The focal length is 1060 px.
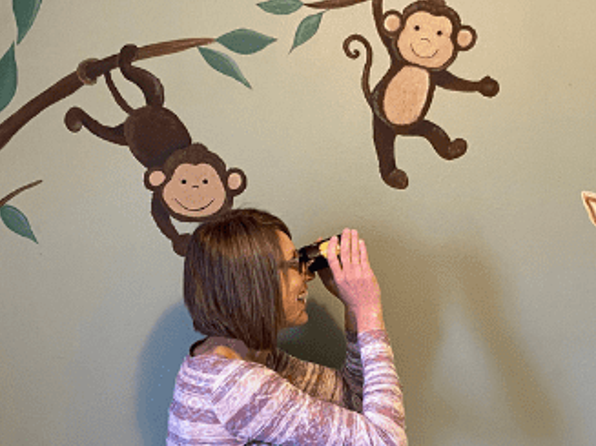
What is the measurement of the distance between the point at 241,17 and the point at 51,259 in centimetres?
67

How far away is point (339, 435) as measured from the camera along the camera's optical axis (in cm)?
194

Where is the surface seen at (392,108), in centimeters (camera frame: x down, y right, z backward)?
(-25, 21, -232)

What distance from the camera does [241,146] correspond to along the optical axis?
2.34m

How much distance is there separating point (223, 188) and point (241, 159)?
75 millimetres

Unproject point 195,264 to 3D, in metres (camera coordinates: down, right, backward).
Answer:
(0.08, -0.19, -2.06)

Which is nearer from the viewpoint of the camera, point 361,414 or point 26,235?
point 361,414

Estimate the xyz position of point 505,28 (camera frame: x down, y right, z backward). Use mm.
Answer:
(-422, 451, -2305)

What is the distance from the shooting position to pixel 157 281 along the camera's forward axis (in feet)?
7.74

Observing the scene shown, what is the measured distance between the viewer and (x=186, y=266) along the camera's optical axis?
2.08m

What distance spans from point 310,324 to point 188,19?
0.72m

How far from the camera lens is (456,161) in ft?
7.57

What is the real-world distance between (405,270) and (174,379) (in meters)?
0.57

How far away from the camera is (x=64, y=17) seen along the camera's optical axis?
2390mm

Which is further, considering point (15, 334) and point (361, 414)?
point (15, 334)

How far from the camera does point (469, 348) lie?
2.32m

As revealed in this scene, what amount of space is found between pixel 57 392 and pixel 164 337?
269mm

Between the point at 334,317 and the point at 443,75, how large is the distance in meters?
0.58

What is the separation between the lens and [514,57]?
2.30 meters

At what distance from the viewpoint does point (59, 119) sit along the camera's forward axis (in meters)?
2.38
